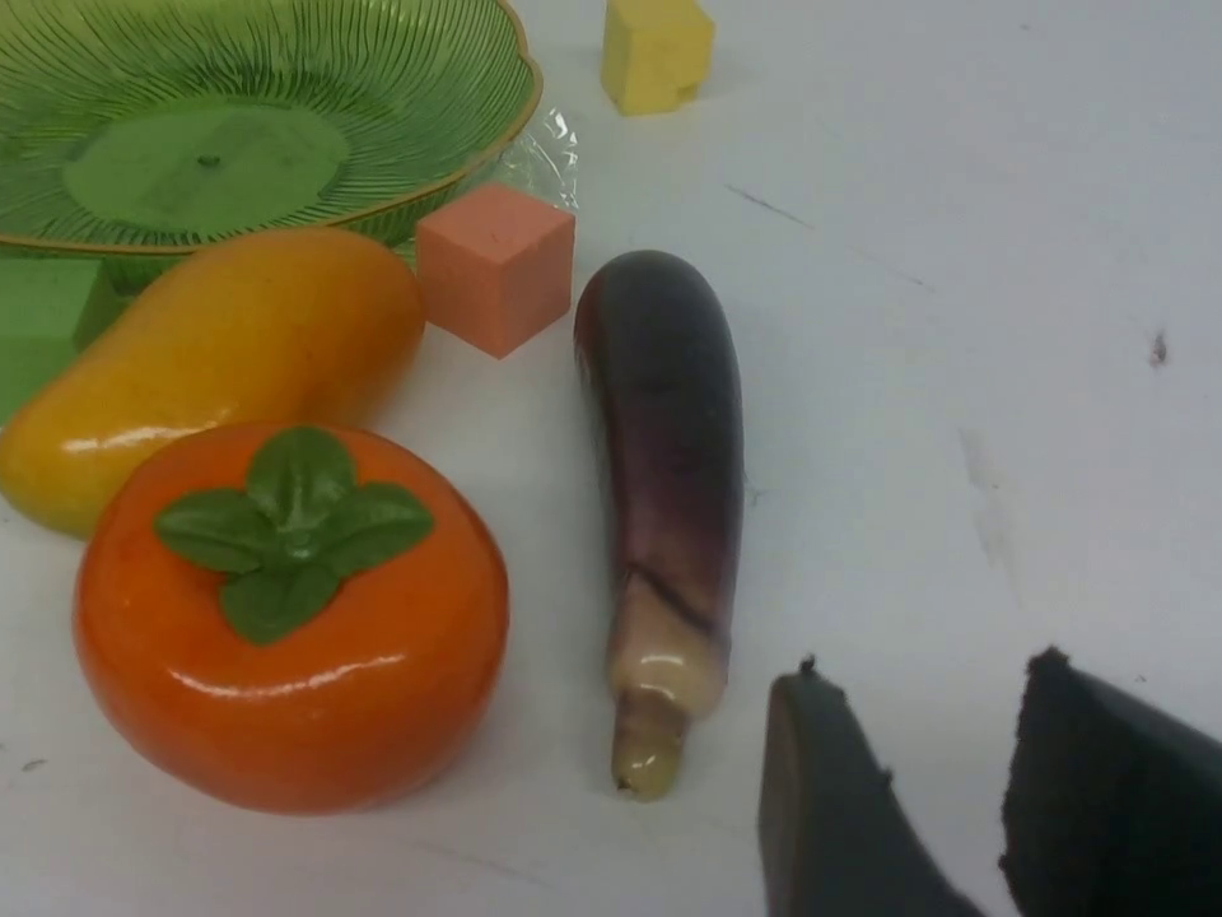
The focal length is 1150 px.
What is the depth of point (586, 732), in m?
0.261
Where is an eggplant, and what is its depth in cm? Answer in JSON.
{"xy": [657, 361], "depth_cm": 29.8}
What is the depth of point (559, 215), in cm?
35.3
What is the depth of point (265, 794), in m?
0.213
